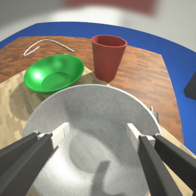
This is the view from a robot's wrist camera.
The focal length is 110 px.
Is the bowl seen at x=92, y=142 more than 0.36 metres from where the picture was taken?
no
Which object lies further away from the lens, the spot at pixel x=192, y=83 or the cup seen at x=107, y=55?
My answer is the spot at pixel x=192, y=83.
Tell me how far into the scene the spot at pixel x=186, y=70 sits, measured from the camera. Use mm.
I'd estimate 1899 millimetres.
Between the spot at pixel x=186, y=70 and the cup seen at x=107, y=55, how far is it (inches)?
About 103.1 inches, straight-line.
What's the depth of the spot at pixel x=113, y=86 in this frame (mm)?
I'd estimate 243 millimetres.
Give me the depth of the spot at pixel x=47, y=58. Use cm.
24.8 centimetres, roughly.
